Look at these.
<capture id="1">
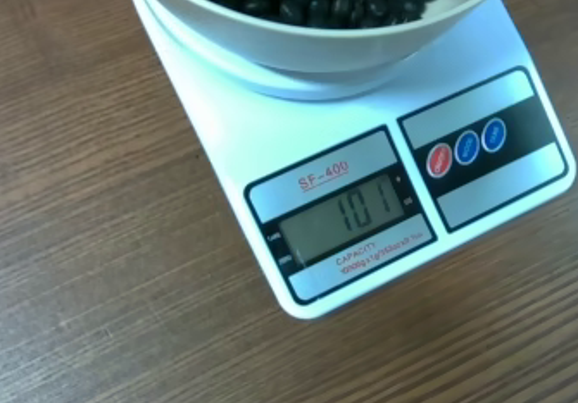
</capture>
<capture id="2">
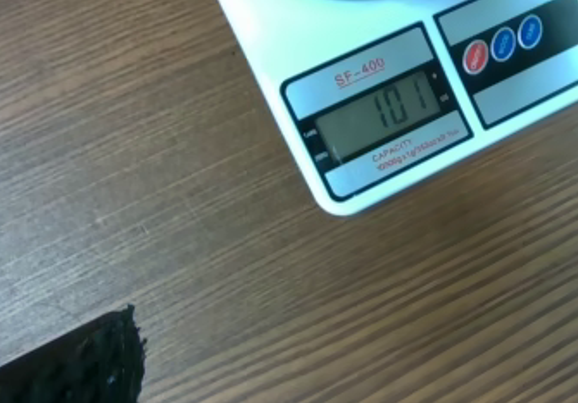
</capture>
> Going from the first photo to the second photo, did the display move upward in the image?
yes
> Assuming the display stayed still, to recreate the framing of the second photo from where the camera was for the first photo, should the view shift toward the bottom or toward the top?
toward the bottom
